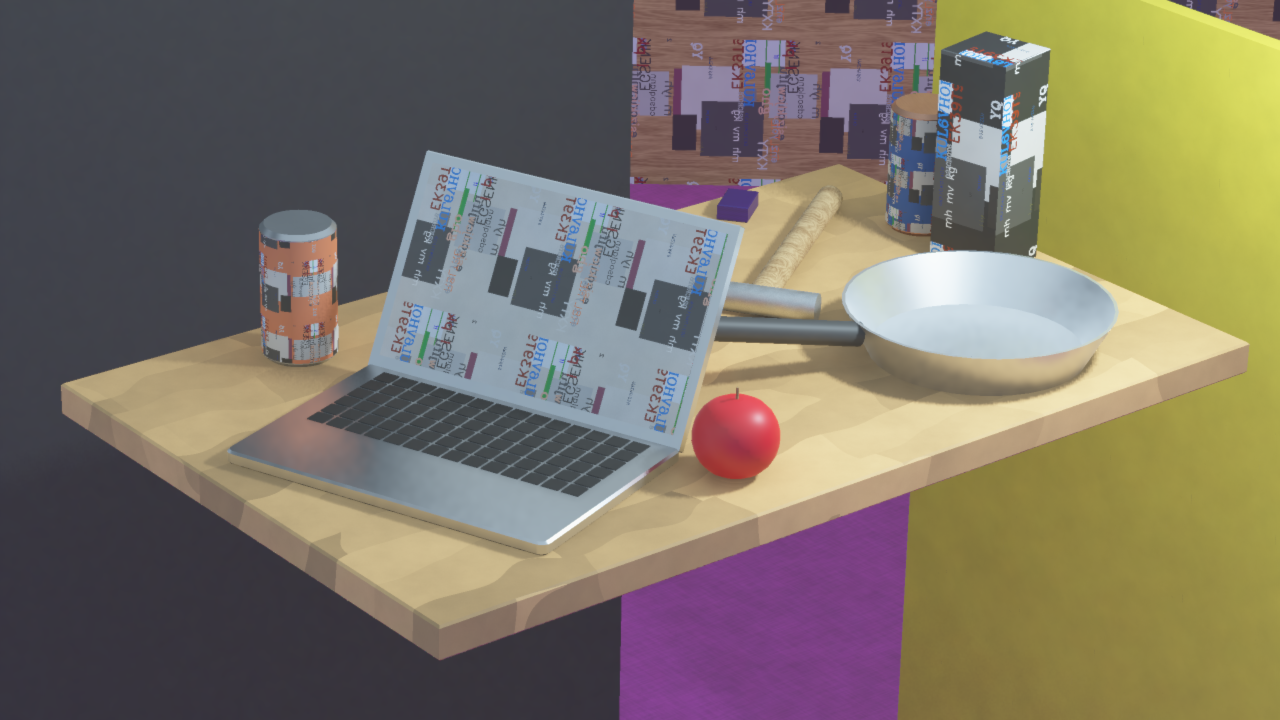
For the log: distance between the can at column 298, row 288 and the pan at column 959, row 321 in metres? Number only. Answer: 0.59
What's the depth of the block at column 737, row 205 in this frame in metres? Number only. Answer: 3.47
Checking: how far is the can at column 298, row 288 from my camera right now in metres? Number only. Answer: 3.11
